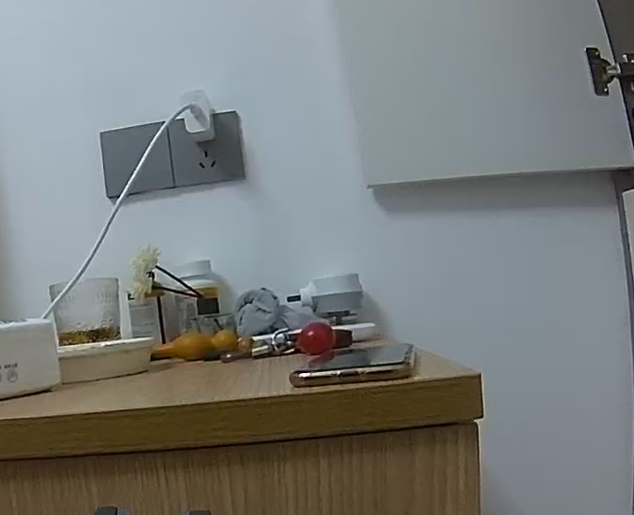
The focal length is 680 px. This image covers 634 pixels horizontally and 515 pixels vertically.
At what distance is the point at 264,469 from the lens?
0.370m

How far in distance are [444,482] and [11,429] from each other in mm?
249

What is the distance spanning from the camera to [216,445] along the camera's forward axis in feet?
1.207

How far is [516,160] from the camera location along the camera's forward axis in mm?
817

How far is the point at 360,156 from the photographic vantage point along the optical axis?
0.822m

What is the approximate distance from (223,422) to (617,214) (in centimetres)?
66.3

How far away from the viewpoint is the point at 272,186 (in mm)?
832

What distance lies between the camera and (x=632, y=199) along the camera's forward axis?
80.4 centimetres

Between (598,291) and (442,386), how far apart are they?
1.793ft

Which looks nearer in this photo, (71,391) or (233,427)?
(233,427)

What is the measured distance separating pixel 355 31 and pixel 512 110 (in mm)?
211

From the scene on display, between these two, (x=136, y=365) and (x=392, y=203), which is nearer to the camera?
(x=136, y=365)

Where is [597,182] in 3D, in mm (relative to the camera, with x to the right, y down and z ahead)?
(363, -104, 839)

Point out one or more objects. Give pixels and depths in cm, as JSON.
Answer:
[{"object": "nightstand", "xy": [160, 415], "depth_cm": 36.4}]

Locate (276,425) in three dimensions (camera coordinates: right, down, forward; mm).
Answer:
(-21, 90, 366)

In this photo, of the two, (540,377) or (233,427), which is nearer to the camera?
(233,427)

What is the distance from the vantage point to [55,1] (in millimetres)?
839

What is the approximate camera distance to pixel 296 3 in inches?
33.34
